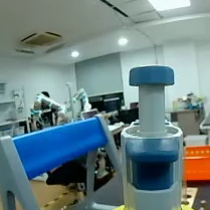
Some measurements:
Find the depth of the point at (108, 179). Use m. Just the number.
2.78
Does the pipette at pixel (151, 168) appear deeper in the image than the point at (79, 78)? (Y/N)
N
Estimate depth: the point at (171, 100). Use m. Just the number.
5.39
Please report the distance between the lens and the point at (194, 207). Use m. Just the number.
0.48
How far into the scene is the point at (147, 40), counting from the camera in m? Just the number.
5.15
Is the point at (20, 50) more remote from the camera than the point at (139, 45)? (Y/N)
N
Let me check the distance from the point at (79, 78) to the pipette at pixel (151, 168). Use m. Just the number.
6.85
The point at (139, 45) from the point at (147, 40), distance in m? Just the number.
0.48
